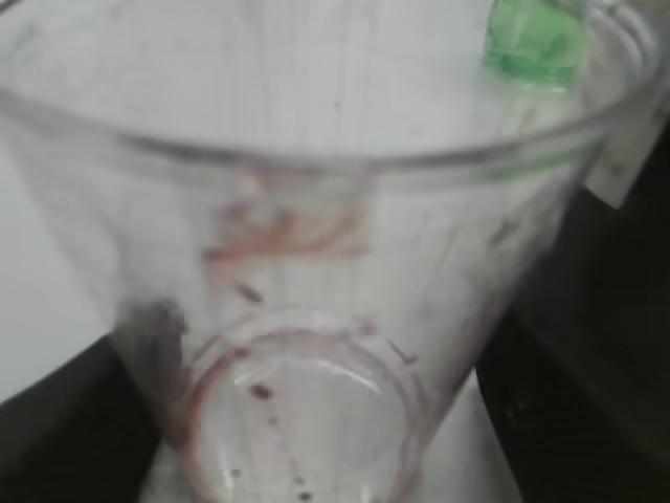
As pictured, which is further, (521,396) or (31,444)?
(521,396)

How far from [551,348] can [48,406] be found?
8.3cm

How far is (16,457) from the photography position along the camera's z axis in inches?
2.47

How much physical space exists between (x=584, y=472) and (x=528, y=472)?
22 mm

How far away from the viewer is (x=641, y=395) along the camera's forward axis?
8.1cm

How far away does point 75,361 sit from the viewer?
90mm

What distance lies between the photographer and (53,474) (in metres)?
0.067

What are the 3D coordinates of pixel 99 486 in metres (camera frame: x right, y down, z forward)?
(-0.037, 0.040, 0.081)

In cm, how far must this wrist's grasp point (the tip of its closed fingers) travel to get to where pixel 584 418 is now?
5.7

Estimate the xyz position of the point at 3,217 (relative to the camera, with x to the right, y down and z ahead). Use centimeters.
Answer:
(-12.3, -0.6, 19.1)

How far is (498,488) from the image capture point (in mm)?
110

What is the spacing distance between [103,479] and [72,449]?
0.045 ft

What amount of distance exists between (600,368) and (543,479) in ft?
0.080

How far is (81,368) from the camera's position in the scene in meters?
0.087

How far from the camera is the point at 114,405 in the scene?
0.087 meters

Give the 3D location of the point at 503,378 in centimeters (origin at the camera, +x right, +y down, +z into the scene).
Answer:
(3.5, 3.1, 11.0)

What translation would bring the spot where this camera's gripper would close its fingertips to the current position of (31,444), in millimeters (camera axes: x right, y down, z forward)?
(-38, 2, -55)

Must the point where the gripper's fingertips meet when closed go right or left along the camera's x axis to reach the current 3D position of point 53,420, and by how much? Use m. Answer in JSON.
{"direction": "left", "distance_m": 0.038}

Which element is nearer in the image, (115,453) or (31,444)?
(31,444)

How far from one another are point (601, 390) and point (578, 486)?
16mm

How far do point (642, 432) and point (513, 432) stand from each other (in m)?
0.040

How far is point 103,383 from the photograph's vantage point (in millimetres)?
84

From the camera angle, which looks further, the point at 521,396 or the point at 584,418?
the point at 521,396

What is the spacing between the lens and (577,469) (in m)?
0.083
